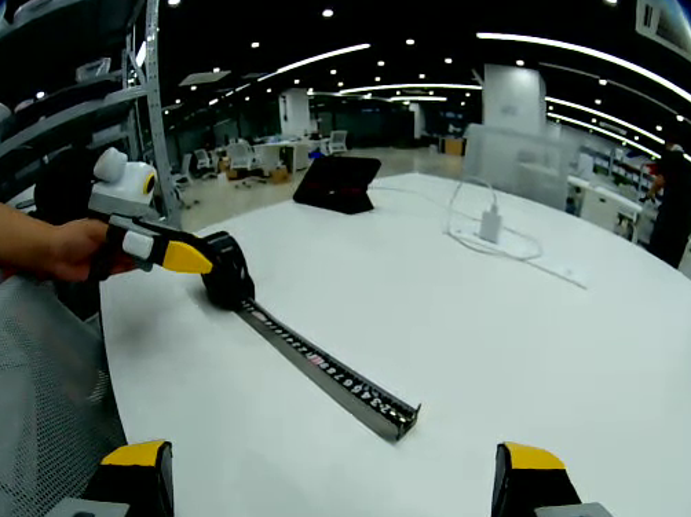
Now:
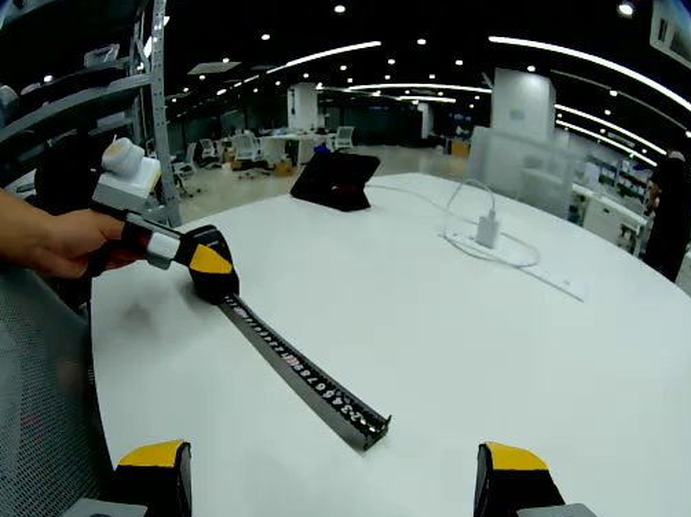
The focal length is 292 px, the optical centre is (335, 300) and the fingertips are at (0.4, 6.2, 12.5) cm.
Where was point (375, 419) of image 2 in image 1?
[405, 410]
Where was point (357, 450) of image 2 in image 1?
[388, 441]
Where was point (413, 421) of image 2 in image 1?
[439, 410]
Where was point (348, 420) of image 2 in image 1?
[379, 412]
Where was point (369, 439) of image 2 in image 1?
[402, 429]
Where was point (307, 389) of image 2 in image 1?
[334, 386]
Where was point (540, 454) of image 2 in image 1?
[558, 454]
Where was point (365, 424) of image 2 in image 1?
[395, 415]
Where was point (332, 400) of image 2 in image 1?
[361, 395]
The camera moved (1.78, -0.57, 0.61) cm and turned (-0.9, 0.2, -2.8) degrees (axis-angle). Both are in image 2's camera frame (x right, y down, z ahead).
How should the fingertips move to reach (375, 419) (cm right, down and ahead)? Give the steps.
Same point in image 1: (405, 410)
Lens distortion: too large to triangulate
Estimated depth ≈ 19.4 cm
Right of the camera ≈ 2.8 cm
Down from the camera ≈ 8.5 cm
From the fingertips = (right, down, depth) - fingertips = (2.8, 8.5, 19.4) - (0.4, 6.2, 12.5) = (2.4, 2.3, 6.9) cm
Between the fingers? no
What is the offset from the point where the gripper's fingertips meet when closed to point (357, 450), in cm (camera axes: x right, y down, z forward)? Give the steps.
Same point in image 1: (388, 441)
Lens distortion: too large to triangulate
Estimated depth ≈ 18.5 cm
Right of the camera ≈ 1.5 cm
Down from the camera ≈ 10.5 cm
From the fingertips = (right, down, depth) - fingertips = (1.5, 10.5, 18.5) - (0.4, 6.2, 12.5) = (1.1, 4.3, 6.0) cm
Between the fingers? no
